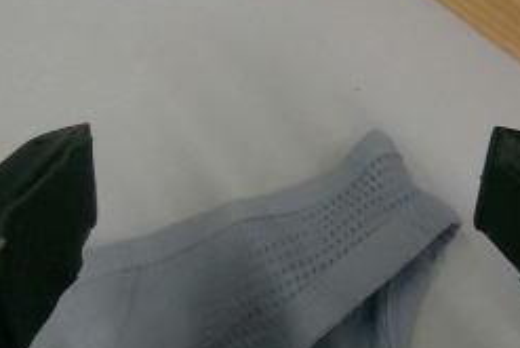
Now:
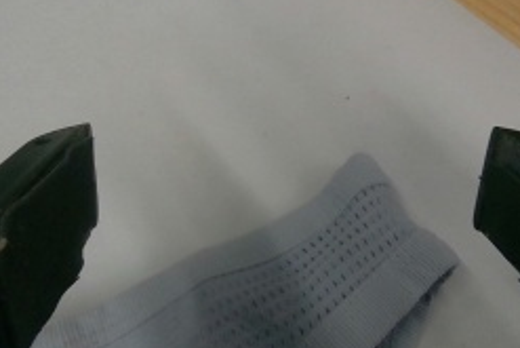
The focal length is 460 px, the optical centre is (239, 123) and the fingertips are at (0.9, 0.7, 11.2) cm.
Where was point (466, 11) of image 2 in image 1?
[462, 22]
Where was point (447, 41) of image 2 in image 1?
[446, 46]
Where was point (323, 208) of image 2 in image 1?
[343, 173]
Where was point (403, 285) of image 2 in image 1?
[410, 235]
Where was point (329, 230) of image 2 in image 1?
[348, 191]
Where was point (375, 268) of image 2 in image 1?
[388, 220]
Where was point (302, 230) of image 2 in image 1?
[323, 190]
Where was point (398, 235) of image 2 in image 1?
[408, 195]
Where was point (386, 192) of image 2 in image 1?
[398, 161]
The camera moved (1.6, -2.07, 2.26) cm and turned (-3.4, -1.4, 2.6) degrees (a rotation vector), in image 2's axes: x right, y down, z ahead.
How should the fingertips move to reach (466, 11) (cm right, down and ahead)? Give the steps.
Match in image 1: (462, 22)
Lens distortion: small
With the camera's turn undone = (462, 22) rotated by (3.4, 1.4, -2.6) degrees = (474, -19)
Parallax in y = -19 - 11 = -30 px
Pixels from centre = -19 - 123 = -142 px
Depth = (focal length × move down - pixels from centre × move ahead) / parallax = (460 × (-2.07) - (-142) × 2.26) / (-30) = (-952.2 - (-320.92)) / (-30) = -631.28 / (-30) = 21.0 cm
Right of the camera ≈ 10.5 cm
Down from the camera ≈ -5.2 cm
Offset = (right, down, depth) - fingertips = (10.5, -5.2, 21.0) - (0.9, 0.7, 11.2) = (9.6, -5.9, 9.8) cm
If I closed now, would that point be between the fingertips? no
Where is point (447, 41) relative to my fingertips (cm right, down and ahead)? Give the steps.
Match in image 1: (446, 46)
Lens distortion: small
With the camera's turn undone = (446, 46) rotated by (3.4, 1.4, -2.6) degrees = (458, 7)
Parallax in y = 7 - 41 = -34 px
Pixels from centre = 7 - 123 = -116 px
Depth = (focal length × move down - pixels from centre × move ahead) / parallax = (460 × (-2.07) - (-116) × 2.26) / (-34) = (-952.2 - (-262.16)) / (-34) = -690.04 / (-34) = 20.3 cm
Right of the camera = (x - centre x) × depth / focal length = (447 - 239) × 20.3 / 460 = 9.2 cm
Down from the camera = (y - centre y) × depth / focal length = (41 - 123) × 20.3 / 460 = -3.6 cm
Offset = (right, down, depth) - fingertips = (9.2, -3.6, 20.3) - (0.9, 0.7, 11.2) = (8.3, -4.3, 9.1) cm
If I closed now, would that point be between the fingertips? no
